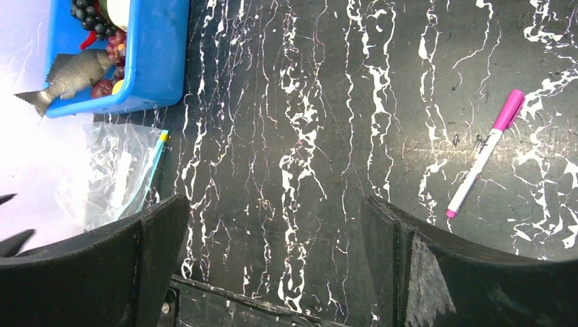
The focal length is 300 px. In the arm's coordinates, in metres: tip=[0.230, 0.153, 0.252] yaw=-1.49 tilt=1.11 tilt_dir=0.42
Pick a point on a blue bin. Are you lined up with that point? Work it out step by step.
Blue bin: pixel (151, 90)
Going straight down, the gripper lands at: (390, 201)
Error right in the picture ≈ -0.352 m
Error up in the picture ≈ 0.184 m
Picture right, in the arm's axes = (cos(yaw), sin(yaw)) = (cos(-1.49), sin(-1.49)) = (0.081, -0.997)
Picture up, in the arm's axes = (-sin(yaw), cos(yaw)) = (0.997, 0.081)
Move = error right × picture right + error up × picture up = -0.352 × (0.081, -0.997) + 0.184 × (0.997, 0.081) = (0.155, 0.366) m
New position = tip + move = (0.230, 0.153) + (0.155, 0.366) = (0.385, 0.519) m
Length of the move = √(0.155² + 0.366²) = 0.397 m
Lined up (within 0.02 m)? 0.397 ≥ 0.02, so no
